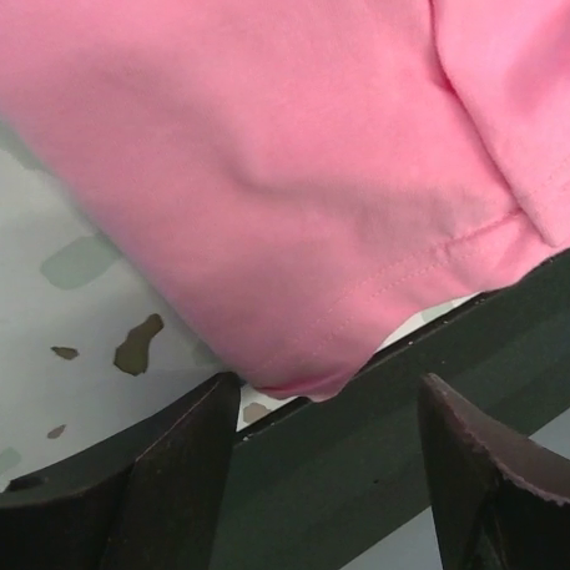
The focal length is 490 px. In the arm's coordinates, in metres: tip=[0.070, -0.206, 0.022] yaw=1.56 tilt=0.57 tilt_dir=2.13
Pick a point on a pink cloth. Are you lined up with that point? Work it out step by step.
Pink cloth: pixel (317, 169)
Where the gripper would land: (324, 379)
Offset right in the image ≈ 0.002 m
Offset up in the image ≈ 0.062 m
Image right, in the arm's axes = (cos(yaw), sin(yaw)) = (cos(1.56), sin(1.56)) = (0.011, 1.000)
Image up, in the arm's axes = (-sin(yaw), cos(yaw)) = (-1.000, 0.011)
Move = offset right × image right + offset up × image up = 0.002 × (0.011, 1.000) + 0.062 × (-1.000, 0.011) = (-0.062, 0.003) m
Target = tip + move = (0.070, -0.206) + (-0.062, 0.003) = (0.008, -0.203) m
Distance to move = √((-0.062)² + 0.003²) = 0.062 m
Lined up (within 0.02 m)? 0.062 ≥ 0.02, so no
